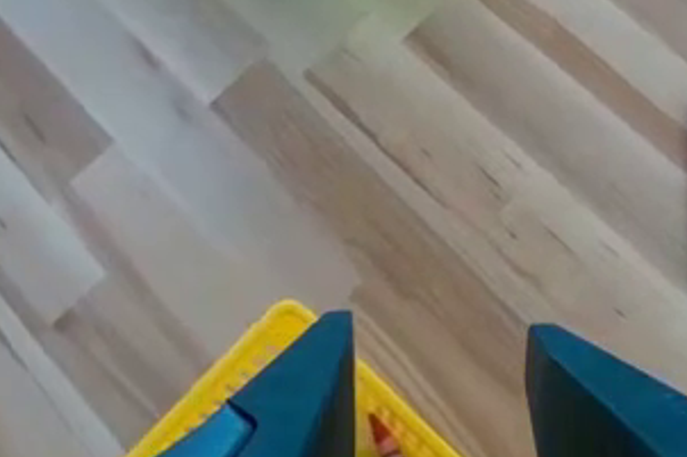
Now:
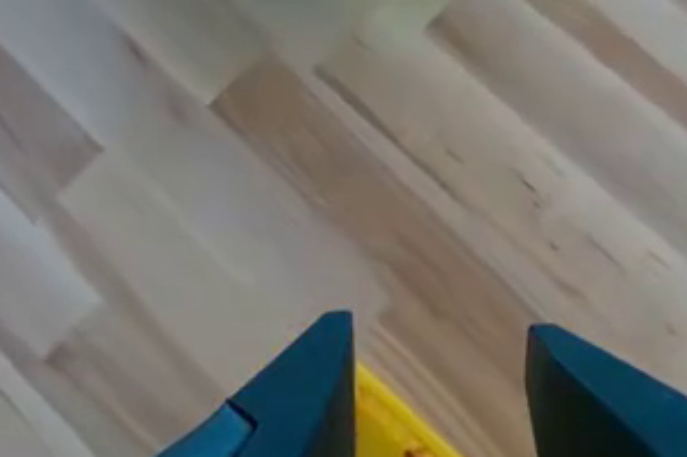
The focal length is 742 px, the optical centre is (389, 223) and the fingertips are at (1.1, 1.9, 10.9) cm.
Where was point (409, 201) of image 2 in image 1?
[384, 193]
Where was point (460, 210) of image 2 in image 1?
[430, 201]
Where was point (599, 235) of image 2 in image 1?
[555, 226]
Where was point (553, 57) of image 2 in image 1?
[520, 67]
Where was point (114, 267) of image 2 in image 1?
[119, 245]
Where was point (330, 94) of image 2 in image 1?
[318, 96]
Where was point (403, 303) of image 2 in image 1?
[375, 283]
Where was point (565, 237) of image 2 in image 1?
[524, 227]
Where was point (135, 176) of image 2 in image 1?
[141, 165]
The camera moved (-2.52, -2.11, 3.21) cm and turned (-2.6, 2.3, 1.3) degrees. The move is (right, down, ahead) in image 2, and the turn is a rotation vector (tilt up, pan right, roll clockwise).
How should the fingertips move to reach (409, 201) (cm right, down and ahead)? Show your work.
Match in image 1: (384, 193)
Lens distortion: small
Corrected for the turn = (384, 193) rotated by (2.6, -2.3, -1.3) degrees = (353, 160)
Parallax in x = 353 − 409 = -56 px
Pixels from centre = 353 − 389 = -36 px
Depth = (focal length × move right − pixels from centre × move ahead) ÷ parallax = (742 × (-2.52) − (-36) × 3.21) ÷ (-56) = (-1869.84 − (-115.56)) ÷ (-56) = -1754.28 ÷ (-56) = 31.3 cm
Right of the camera = (x − centre x) × depth ÷ focal length = (409 − 389) × 31.3 ÷ 742 = 0.8 cm
Down from the camera = (y − centre y) × depth ÷ focal length = (201 − 223) × 31.3 ÷ 742 = -0.9 cm
Offset = (right, down, depth) − fingertips = (0.8, -0.9, 31.3) − (1.1, 1.9, 10.9) = (-0.3, -2.8, 20.4) cm
Between the fingers? no
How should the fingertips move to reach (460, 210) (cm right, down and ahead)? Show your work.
Match in image 1: (430, 201)
Lens distortion: small
Corrected for the turn = (430, 201) rotated by (2.6, -2.3, -1.3) degrees = (399, 167)
Parallax in x = 399 − 460 = -61 px
Pixels from centre = 399 − 389 = 10 px
Depth = (focal length × move right − pixels from centre × move ahead) ÷ parallax = (742 × (-2.52) − 10 × 3.21) ÷ (-61) = (-1869.84 − 32.1) ÷ (-61) = -1901.94 ÷ (-61) = 31.2 cm
Right of the camera = (x − centre x) × depth ÷ focal length = (460 − 389) × 31.2 ÷ 742 = 3.0 cm
Down from the camera = (y − centre y) × depth ÷ focal length = (210 − 223) × 31.2 ÷ 742 = -0.5 cm
Offset = (right, down, depth) − fingertips = (3.0, -0.5, 31.2) − (1.1, 1.9, 10.9) = (1.9, -2.4, 20.3) cm
Between the fingers? no
